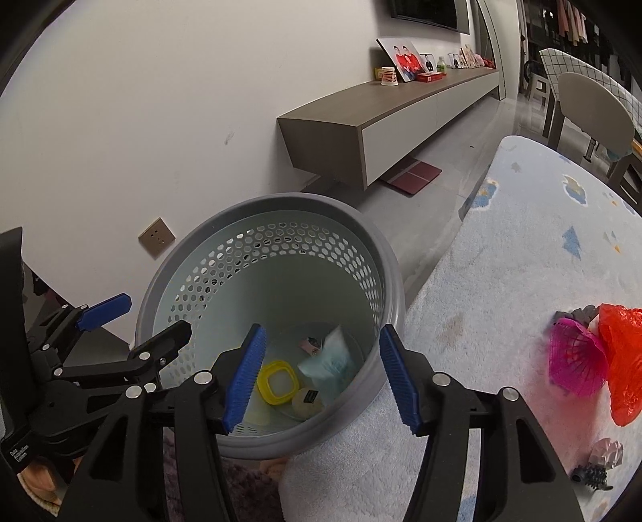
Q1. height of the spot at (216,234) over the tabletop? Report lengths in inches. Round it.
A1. 0 inches

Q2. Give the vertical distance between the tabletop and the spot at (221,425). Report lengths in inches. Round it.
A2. 4 inches

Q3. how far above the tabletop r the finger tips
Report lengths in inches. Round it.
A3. 2 inches

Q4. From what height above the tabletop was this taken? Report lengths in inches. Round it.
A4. 7 inches

